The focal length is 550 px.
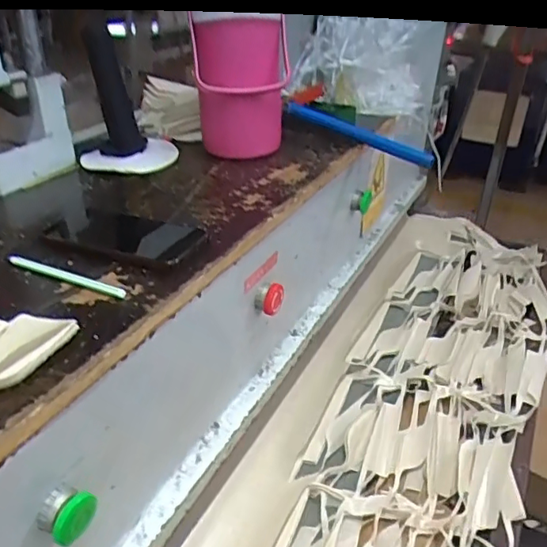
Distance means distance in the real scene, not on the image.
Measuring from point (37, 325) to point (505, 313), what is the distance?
2.543 ft

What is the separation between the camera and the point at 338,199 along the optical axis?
93.5 centimetres

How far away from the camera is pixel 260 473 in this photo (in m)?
0.668

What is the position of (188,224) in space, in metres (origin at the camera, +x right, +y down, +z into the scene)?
(-0.096, -0.055, 0.619)

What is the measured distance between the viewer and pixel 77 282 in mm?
503

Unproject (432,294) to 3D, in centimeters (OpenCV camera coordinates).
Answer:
(30.2, 3.9, 104.0)

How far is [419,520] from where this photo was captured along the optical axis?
63.5 centimetres

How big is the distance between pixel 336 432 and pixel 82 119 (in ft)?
1.975

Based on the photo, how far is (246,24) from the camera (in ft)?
2.831

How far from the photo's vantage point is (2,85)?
2.283 ft

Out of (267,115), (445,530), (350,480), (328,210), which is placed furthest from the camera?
(328,210)

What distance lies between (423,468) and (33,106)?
2.305 feet

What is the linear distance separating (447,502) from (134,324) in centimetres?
45.5

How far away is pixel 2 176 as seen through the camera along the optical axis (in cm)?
70.3

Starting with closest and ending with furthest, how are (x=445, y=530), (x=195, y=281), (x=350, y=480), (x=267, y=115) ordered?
(x=195, y=281) → (x=445, y=530) → (x=350, y=480) → (x=267, y=115)

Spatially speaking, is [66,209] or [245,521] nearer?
[245,521]

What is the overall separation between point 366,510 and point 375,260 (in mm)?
512

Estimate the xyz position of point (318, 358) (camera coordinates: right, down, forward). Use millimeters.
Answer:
(67, 128, 820)

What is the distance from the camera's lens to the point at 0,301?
0.496m

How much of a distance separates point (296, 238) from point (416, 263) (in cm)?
35.5

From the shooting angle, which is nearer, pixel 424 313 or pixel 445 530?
pixel 445 530

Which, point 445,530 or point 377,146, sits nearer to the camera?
point 445,530

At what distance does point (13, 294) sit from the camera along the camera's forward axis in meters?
0.504
